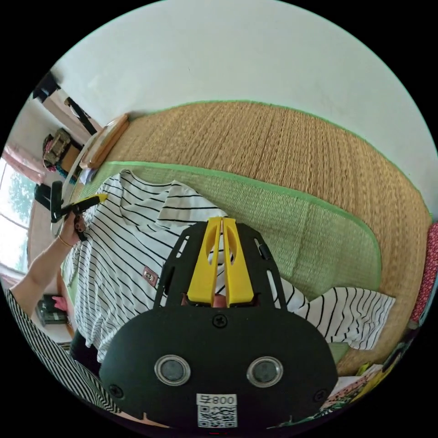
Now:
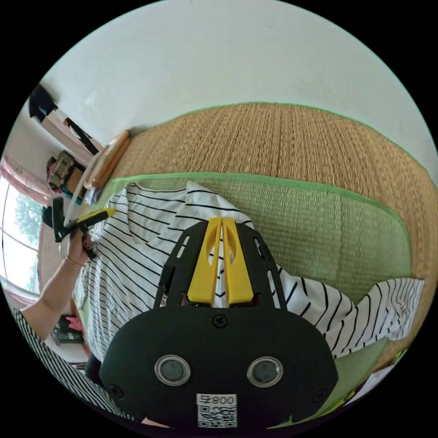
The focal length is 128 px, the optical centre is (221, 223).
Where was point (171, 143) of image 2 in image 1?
[166, 133]
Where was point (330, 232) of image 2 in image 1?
[292, 233]
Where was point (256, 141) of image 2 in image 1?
[242, 142]
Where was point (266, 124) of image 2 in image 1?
[256, 125]
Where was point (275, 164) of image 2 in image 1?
[255, 167]
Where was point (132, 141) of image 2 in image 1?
[131, 125]
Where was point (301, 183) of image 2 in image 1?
[274, 187]
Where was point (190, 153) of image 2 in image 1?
[182, 146]
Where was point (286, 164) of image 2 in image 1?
[265, 168]
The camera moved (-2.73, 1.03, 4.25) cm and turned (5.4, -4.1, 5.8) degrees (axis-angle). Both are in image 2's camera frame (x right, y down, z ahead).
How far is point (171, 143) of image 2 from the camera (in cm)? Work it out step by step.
Match in image 1: (166, 133)
Lens distortion: too large to triangulate
Depth ≈ 39.6 cm
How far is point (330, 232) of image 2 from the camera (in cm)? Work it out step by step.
Match in image 1: (292, 233)
Lens distortion: too large to triangulate
Depth ≈ 17.0 cm
